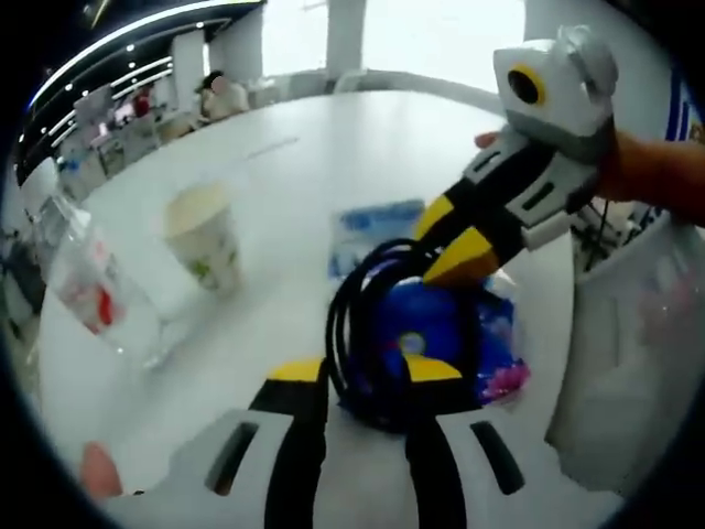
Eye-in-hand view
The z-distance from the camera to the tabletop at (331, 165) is 14 inches.
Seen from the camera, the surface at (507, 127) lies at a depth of 5 inches.
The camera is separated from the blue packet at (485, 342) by 5 inches.
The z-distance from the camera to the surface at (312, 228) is 10 inches.
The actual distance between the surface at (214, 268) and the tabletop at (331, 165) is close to 10 inches.
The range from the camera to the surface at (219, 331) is 6 inches.
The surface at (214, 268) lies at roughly 6 inches from the camera.
